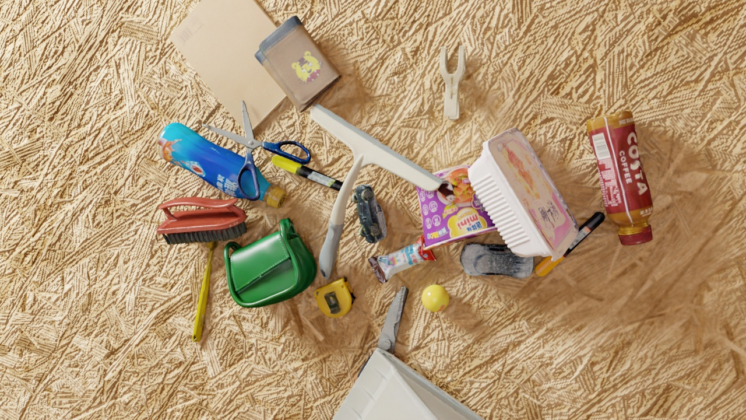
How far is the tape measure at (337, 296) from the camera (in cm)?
83.6
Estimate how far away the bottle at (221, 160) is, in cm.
83.9
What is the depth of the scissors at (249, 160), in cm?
81.5
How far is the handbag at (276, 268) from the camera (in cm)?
84.1
